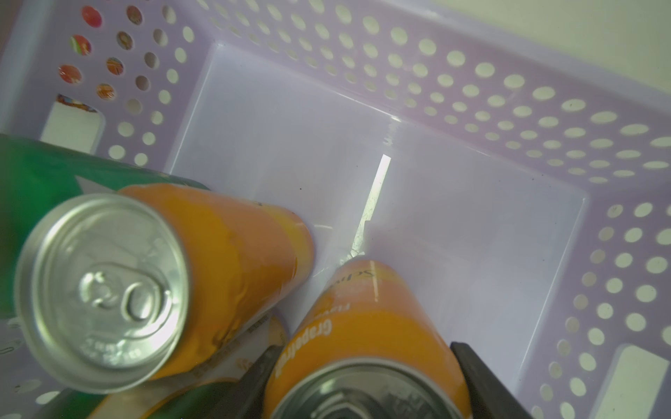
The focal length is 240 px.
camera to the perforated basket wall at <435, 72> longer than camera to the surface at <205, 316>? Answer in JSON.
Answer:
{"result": true}
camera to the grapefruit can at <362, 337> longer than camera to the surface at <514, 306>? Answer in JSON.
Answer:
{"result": false}
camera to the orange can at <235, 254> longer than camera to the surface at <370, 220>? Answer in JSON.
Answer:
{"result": false}
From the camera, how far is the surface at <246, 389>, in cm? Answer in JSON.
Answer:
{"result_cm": 6.6}
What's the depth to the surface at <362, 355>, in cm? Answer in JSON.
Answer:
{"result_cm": 6.4}
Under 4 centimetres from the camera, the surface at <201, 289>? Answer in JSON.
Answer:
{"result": false}
